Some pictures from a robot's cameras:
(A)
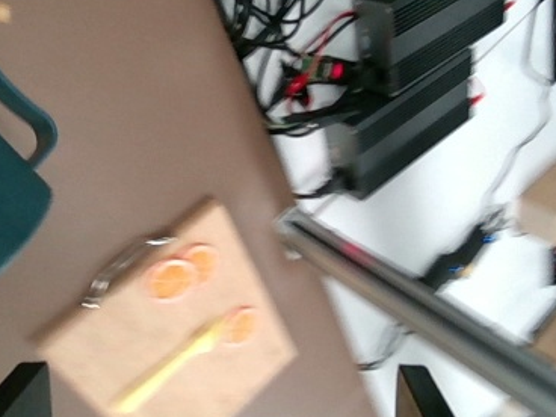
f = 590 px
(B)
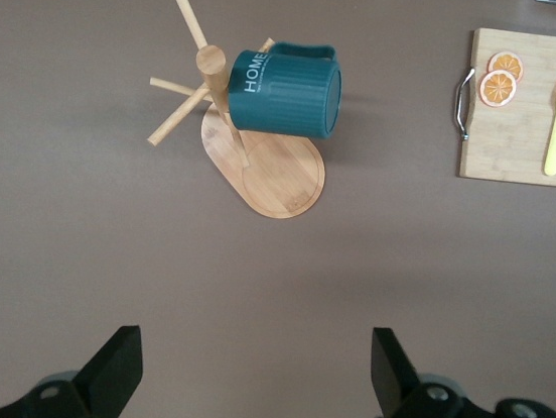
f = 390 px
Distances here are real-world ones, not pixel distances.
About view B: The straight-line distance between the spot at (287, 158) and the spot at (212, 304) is 260 millimetres.
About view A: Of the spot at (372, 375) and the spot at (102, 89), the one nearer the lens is the spot at (102, 89).
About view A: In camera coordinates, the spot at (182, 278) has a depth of 647 millimetres.
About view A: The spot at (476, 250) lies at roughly 1151 millimetres from the camera.
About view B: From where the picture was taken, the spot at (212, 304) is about 623 millimetres away.
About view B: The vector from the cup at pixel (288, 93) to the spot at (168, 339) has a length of 454 millimetres.
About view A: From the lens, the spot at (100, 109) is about 523 millimetres away.
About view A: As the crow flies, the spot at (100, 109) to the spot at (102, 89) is 19 millimetres.
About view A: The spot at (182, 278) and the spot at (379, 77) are 339 millimetres apart.
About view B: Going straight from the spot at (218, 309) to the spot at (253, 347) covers 84 millimetres.
